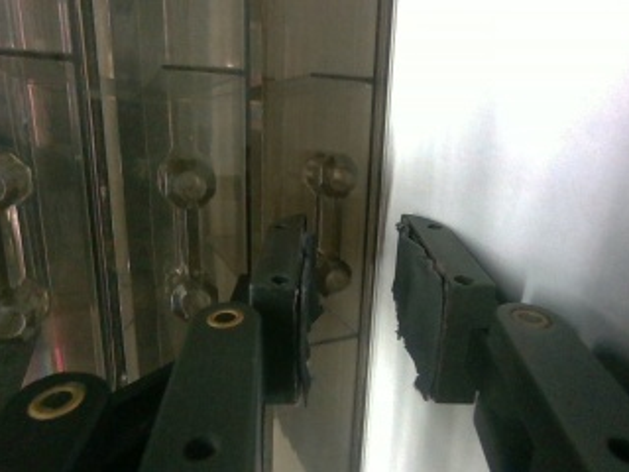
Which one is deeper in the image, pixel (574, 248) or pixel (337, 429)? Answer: I'd go with pixel (337, 429).
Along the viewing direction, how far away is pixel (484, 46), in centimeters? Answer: Close to 8 centimetres.
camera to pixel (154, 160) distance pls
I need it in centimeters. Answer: I'd say 8 centimetres.
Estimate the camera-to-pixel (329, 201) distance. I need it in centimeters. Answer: 10 centimetres, roughly.
